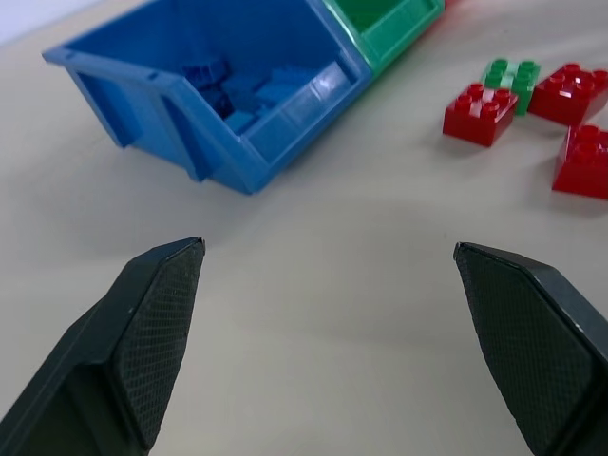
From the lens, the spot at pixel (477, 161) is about 0.218 metres away.
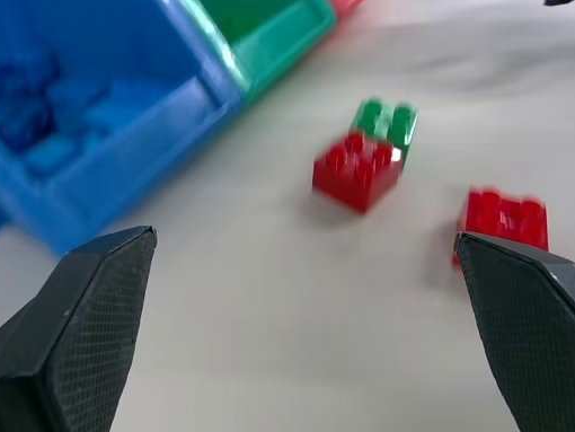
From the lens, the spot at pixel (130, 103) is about 0.212 metres away.
